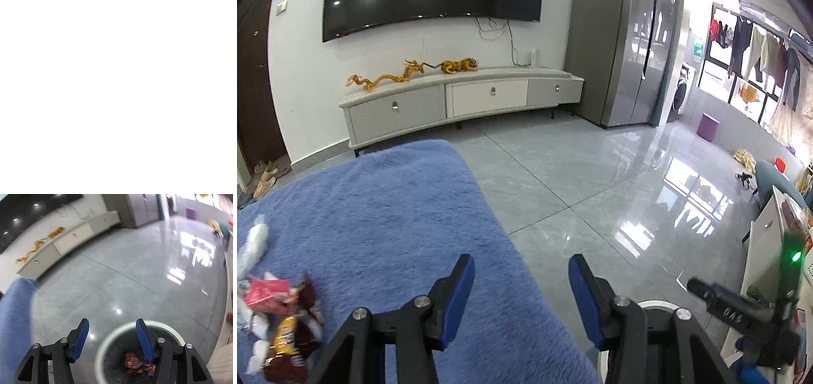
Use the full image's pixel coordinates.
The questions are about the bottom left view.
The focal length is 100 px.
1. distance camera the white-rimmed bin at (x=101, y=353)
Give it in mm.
Depth: 236 mm.
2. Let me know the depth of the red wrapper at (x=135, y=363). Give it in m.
The depth is 0.298 m.
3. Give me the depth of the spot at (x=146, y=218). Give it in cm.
Approximately 145.2 cm.
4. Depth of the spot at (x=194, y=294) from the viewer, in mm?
Around 535 mm.
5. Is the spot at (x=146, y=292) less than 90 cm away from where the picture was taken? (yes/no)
yes
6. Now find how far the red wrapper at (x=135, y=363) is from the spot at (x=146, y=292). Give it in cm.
Best guess: 45.3 cm.
